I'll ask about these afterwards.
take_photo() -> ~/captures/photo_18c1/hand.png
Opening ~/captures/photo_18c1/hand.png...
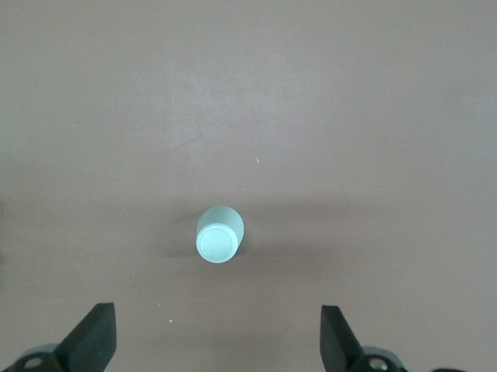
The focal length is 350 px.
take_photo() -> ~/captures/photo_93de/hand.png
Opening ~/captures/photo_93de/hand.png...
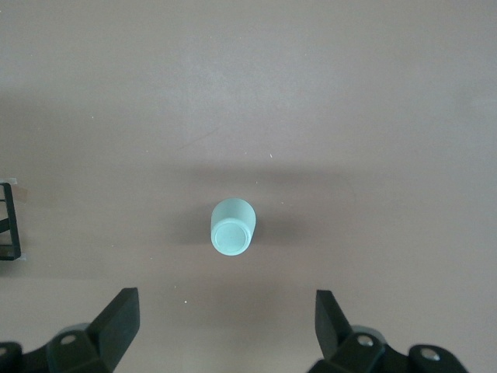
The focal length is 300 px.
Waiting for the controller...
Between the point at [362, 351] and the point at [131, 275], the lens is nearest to the point at [362, 351].
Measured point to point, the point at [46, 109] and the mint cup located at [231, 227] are 13.6 inches apart.
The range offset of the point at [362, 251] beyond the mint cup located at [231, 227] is 3.9 inches.
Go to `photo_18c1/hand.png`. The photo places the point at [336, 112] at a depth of 21.0 inches.
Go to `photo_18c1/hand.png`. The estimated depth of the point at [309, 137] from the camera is 21.1 inches.
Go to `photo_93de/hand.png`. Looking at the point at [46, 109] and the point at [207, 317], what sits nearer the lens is the point at [46, 109].
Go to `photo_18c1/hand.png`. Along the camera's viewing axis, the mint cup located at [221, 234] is 18.3 inches out.
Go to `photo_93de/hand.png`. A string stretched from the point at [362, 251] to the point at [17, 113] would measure 23.8 inches.
